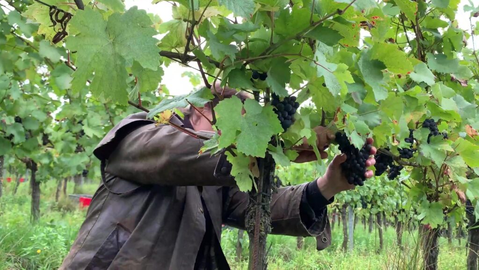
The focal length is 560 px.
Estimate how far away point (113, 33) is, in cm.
106.8
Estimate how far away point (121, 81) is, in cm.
108.4
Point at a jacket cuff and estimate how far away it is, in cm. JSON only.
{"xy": [314, 209], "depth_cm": 169.9}
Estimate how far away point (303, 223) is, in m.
1.741
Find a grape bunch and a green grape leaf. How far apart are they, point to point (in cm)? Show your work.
Grape bunch: pixel (353, 160), depth ≈ 138.5 cm
Green grape leaf: pixel (112, 50), depth ≈ 107.0 cm
Difference in the image plane ≈ 57.0 cm
Depth difference = 138.5 - 107.0 = 31.5 cm
Distance = sqrt(difference in the image plane^2 + depth difference^2) = sqrt(57.0^2 + 31.5^2) = 65.1 cm
